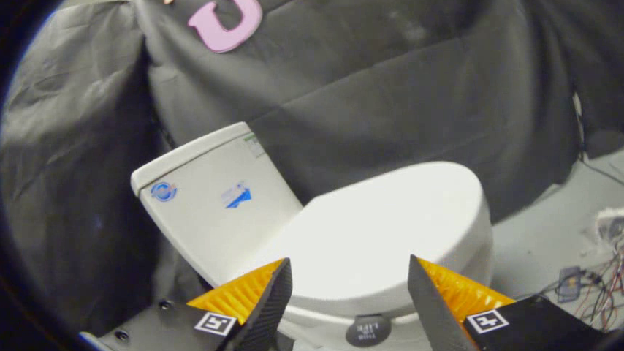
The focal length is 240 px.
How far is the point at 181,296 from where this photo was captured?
51.6 cm

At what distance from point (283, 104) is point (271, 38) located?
265 millimetres

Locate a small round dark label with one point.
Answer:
(368,330)

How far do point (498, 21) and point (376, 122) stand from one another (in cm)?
60.6

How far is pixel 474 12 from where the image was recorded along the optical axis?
44.5 cm

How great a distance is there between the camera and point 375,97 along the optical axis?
2.130 feet

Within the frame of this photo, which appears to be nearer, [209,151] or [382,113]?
[209,151]

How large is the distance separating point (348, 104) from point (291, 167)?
29.5 cm

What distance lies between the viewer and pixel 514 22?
1.321 ft

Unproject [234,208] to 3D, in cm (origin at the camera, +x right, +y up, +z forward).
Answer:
(-17.3, -8.2, 51.1)

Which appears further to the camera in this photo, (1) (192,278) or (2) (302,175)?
(2) (302,175)

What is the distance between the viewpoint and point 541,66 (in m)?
0.426

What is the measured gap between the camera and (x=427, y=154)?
671mm

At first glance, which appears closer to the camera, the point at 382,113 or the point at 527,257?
the point at 527,257

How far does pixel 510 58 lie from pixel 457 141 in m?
0.387

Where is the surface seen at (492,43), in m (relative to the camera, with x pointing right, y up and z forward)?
(0.540, 0.485, 0.475)

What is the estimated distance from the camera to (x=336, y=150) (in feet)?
2.408

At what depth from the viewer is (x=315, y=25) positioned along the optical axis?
603 mm

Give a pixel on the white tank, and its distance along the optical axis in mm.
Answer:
(210, 198), 479 mm

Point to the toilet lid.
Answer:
(386, 227)
